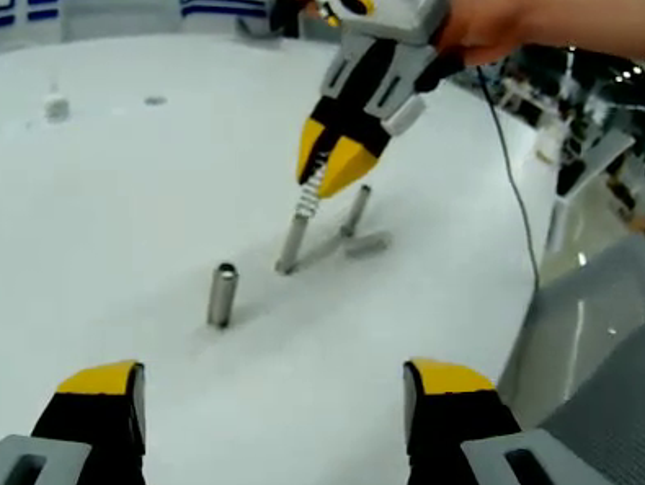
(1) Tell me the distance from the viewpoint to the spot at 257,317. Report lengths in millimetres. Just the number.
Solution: 256
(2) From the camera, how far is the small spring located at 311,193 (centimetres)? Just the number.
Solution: 25.6
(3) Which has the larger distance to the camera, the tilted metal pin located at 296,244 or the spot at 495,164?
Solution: spot at 495,164
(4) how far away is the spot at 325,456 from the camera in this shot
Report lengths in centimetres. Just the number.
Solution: 19.1
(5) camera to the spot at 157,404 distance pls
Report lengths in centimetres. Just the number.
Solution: 18.0
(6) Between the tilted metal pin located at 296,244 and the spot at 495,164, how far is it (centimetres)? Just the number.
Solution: 65.9
